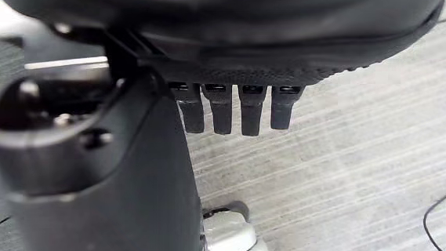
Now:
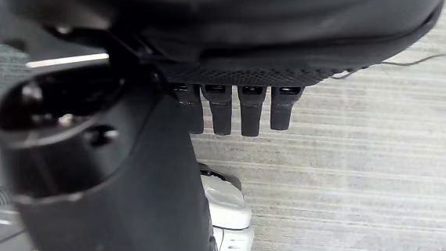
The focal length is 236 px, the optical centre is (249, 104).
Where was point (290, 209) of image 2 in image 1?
[300, 210]
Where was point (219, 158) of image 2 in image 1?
[215, 189]
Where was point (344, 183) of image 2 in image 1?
[340, 164]
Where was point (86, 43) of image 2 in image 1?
on the gripper
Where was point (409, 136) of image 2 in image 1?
[381, 96]
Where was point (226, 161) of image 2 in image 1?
[222, 190]
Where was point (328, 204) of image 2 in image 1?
[333, 190]
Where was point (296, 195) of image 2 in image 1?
[301, 195]
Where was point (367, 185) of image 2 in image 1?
[361, 158]
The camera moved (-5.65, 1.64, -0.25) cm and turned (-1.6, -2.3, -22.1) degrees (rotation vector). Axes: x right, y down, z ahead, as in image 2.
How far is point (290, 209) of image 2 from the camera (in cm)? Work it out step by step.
In image 1: (300, 210)
Lens distortion: small
Corrected for the turn = (300, 210) rotated by (1.6, 2.3, 22.1) degrees = (267, 216)
Disparity in x = 267 − 290 = -23 px
Pixels from centre = 267 − 249 = 18 px
Depth = (focal length × move right − pixels from centre × move ahead) ÷ disparity = (236 × (-5.65) − 18 × (-0.25)) ÷ (-23) = (-1333.4 − (-4.5)) ÷ (-23) = -1328.9 ÷ (-23) = 57.8 cm
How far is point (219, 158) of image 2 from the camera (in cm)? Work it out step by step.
In image 1: (215, 189)
Lens distortion: small
Corrected for the turn = (215, 189) rotated by (1.6, 2.3, 22.1) degrees = (197, 164)
Disparity in x = 197 − 219 = -22 px
Pixels from centre = 197 − 249 = -52 px
Depth = (focal length × move right − pixels from centre × move ahead) ÷ disparity = (236 × (-5.65) − (-52) × (-0.25)) ÷ (-22) = (-1333.4 − 13) ÷ (-22) = -1346.4 ÷ (-22) = 61.2 cm
